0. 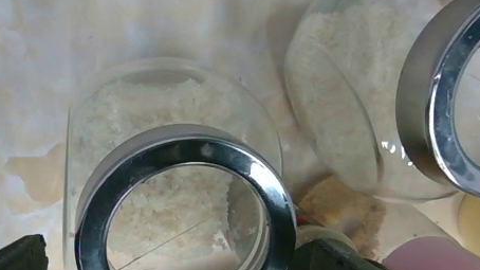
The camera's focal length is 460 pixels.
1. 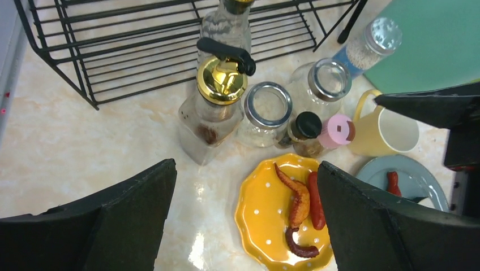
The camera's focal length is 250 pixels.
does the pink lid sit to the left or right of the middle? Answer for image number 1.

right

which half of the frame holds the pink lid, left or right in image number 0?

right

